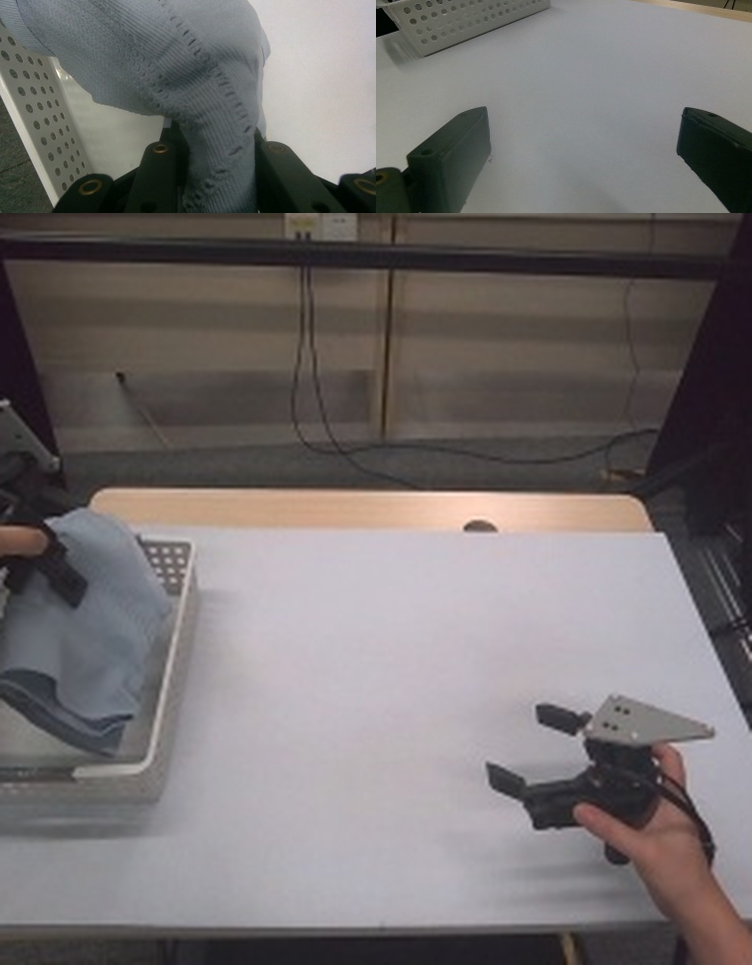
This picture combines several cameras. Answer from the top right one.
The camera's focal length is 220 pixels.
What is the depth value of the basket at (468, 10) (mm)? Looks like 342 mm.
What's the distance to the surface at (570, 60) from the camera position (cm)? Roughly 28.5 cm from the viewpoint.
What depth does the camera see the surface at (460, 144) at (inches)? About 2.8 in from the camera.
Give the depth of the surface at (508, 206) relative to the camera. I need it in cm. It's roughly 15.2 cm from the lens.
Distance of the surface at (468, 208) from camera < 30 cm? yep
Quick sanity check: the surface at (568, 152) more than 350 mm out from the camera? nope
